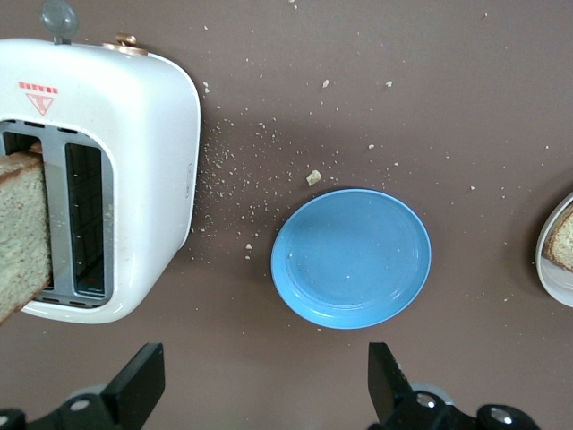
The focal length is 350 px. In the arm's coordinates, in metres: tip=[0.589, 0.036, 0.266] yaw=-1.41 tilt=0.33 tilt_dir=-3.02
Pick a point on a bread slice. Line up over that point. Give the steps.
Bread slice: pixel (24, 232)
Going straight down, the gripper lands at: (282, 178)
Offset right in the image ≈ -0.178 m
Offset up in the image ≈ 0.019 m, ignoring height (the point only appears below the landing spot because of the viewpoint)
Image right, in the arm's axes = (cos(yaw), sin(yaw)) = (cos(-1.41), sin(-1.41)) = (0.160, -0.987)
Image up, in the arm's axes = (-sin(yaw), cos(yaw)) = (0.987, 0.160)
Move = offset right × image right + offset up × image up = -0.178 × (0.160, -0.987) + 0.019 × (0.987, 0.160) = (-0.010, 0.179) m
New position = tip + move = (0.589, 0.036) + (-0.010, 0.179) = (0.579, 0.215) m
Distance to move = √((-0.010)² + 0.179²) = 0.179 m
Already lined up (within 0.02 m)? 0.179 ≥ 0.02, so no
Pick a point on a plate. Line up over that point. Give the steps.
Plate: pixel (351, 259)
Going straight down, the gripper lands at: (282, 178)
Offset right in the image ≈ 0.086 m
Offset up in the image ≈ -0.107 m
Image right, in the arm's axes = (cos(yaw), sin(yaw)) = (cos(-1.41), sin(-1.41)) = (0.160, -0.987)
Image up, in the arm's axes = (-sin(yaw), cos(yaw)) = (0.987, 0.160)
Move = offset right × image right + offset up × image up = 0.086 × (0.160, -0.987) + (-0.107) × (0.987, 0.160) = (-0.092, -0.102) m
New position = tip + move = (0.589, 0.036) + (-0.092, -0.102) = (0.497, -0.066) m
Distance to move = √((-0.092)² + (-0.102)²) = 0.137 m
Already lined up (within 0.02 m)? 0.137 ≥ 0.02, so no
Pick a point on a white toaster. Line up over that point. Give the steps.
White toaster: pixel (110, 109)
Going straight down, the gripper lands at: (282, 178)
Offset right in the image ≈ -0.107 m
Offset up in the image ≈ 0.099 m
Image right, in the arm's axes = (cos(yaw), sin(yaw)) = (cos(-1.41), sin(-1.41)) = (0.160, -0.987)
Image up, in the arm's axes = (-sin(yaw), cos(yaw)) = (0.987, 0.160)
Move = offset right × image right + offset up × image up = -0.107 × (0.160, -0.987) + 0.099 × (0.987, 0.160) = (0.081, 0.121) m
New position = tip + move = (0.589, 0.036) + (0.081, 0.121) = (0.670, 0.157) m
Distance to move = √(0.081² + 0.121²) = 0.146 m
Already lined up (within 0.02 m)? 0.146 ≥ 0.02, so no
